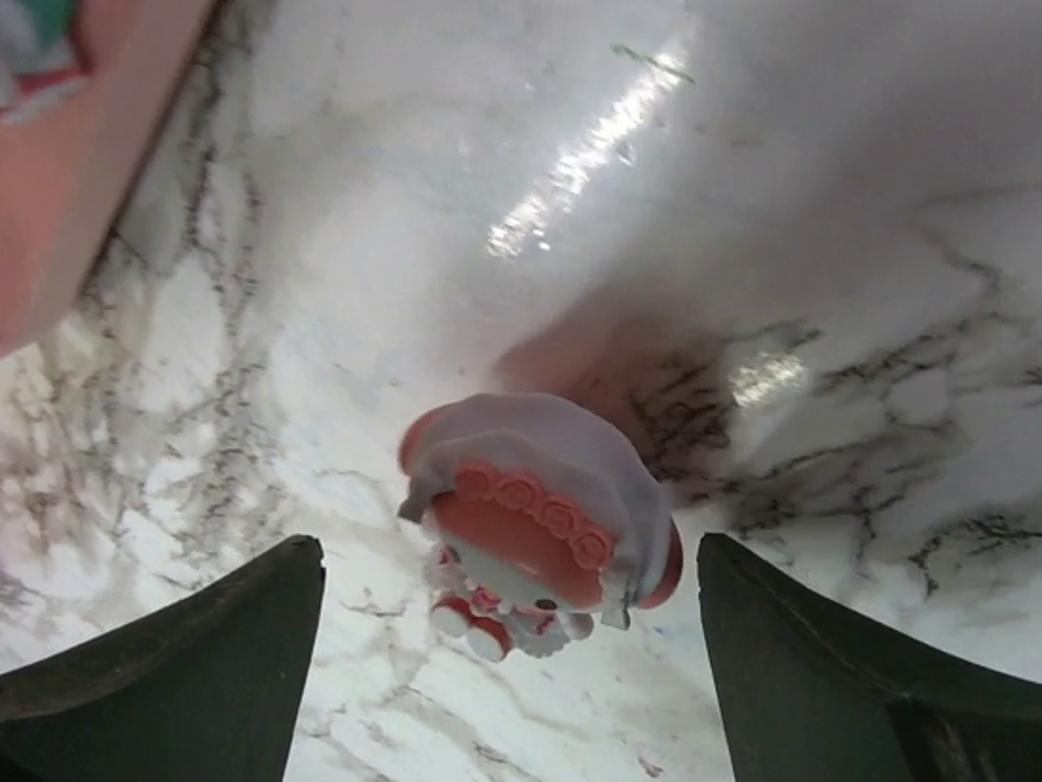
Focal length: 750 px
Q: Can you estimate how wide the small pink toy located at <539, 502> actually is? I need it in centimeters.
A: The real-world width of the small pink toy located at <539, 502> is close to 4.3 centimetres.
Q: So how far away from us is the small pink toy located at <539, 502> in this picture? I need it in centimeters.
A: Measured from the camera, the small pink toy located at <539, 502> is 12.4 centimetres away.
